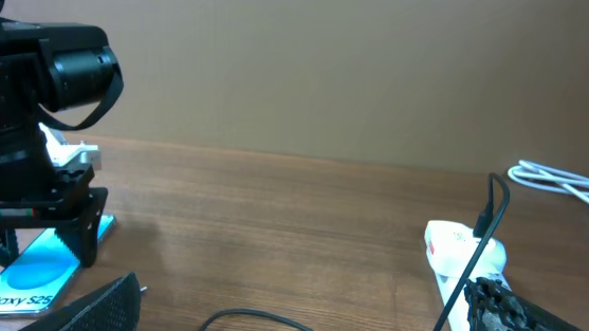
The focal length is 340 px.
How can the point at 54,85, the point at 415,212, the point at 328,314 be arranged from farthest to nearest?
the point at 415,212, the point at 328,314, the point at 54,85

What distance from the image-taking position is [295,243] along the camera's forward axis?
1.335ft

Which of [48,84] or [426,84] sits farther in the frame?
[426,84]

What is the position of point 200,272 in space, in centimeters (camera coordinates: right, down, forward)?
(-9.7, 11.0, 35.6)

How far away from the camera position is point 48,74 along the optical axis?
268mm

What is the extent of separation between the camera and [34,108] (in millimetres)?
276

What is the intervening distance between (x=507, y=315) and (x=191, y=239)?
1.223ft

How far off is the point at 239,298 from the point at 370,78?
400 mm

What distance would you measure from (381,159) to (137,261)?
42.7 centimetres

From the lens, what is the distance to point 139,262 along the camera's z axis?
0.36m

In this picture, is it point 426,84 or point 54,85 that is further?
point 426,84

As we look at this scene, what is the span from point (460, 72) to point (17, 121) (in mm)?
560

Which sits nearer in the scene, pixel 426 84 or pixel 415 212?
pixel 415 212

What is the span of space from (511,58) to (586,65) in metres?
0.11

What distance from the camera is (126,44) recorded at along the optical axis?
1.961 feet

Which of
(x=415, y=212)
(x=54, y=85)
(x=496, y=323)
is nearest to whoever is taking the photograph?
(x=496, y=323)

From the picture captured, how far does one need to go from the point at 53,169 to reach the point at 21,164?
29 mm

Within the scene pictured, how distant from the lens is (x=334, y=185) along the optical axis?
542 mm

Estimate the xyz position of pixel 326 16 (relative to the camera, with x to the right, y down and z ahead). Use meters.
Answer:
(0.050, -0.231, 0.532)

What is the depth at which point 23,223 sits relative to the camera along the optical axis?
0.956 ft

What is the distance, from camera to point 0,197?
277mm

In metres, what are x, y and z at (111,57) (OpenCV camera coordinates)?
(-0.165, -0.097, 0.314)

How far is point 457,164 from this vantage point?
60.7cm
